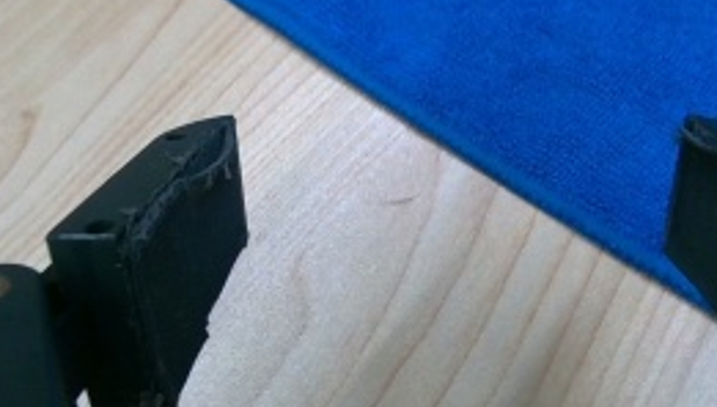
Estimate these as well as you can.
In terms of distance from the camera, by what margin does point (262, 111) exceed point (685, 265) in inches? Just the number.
2.9
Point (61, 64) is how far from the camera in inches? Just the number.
7.4
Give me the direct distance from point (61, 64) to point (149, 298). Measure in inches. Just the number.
5.5
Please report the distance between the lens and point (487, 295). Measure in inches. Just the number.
5.4
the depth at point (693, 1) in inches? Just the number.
6.2
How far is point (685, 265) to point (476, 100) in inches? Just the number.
3.0
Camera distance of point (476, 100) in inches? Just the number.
6.2
